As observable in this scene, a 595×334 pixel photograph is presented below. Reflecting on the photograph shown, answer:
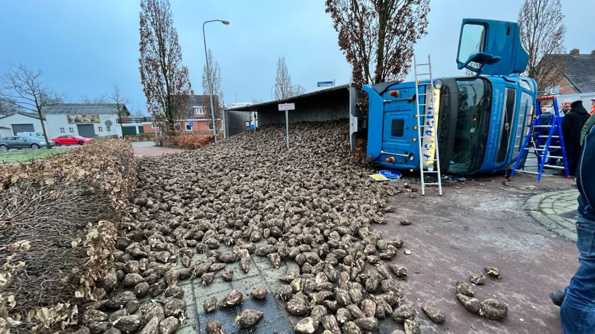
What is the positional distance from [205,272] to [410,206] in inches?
142

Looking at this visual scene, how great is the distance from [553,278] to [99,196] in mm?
4670

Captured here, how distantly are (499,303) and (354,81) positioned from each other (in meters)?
8.00

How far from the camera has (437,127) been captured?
5484mm

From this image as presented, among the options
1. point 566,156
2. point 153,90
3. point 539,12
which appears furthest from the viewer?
point 153,90

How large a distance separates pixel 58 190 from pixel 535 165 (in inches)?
380

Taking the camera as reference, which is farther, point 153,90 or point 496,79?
point 153,90

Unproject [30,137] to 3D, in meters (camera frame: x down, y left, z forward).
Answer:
(-3.08, 27.46, 25.47)

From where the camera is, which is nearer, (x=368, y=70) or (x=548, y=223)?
(x=548, y=223)

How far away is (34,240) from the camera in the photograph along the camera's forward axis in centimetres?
169

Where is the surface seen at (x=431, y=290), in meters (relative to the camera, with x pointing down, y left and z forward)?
(1.13, -1.23, 2.27)

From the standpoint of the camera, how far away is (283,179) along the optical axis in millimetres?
5582

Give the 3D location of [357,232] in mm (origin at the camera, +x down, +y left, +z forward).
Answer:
(877, -791, 3283)

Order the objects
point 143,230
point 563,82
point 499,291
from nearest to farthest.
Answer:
point 499,291, point 143,230, point 563,82

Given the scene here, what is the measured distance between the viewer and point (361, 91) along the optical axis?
8.18 meters

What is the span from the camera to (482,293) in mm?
2230

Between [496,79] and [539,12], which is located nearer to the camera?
[496,79]

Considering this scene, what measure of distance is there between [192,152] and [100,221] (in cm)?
927

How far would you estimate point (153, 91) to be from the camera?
20.0 meters

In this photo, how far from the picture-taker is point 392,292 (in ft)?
6.98

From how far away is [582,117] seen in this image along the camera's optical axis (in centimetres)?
625

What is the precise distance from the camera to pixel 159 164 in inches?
293

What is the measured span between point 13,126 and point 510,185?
6897cm
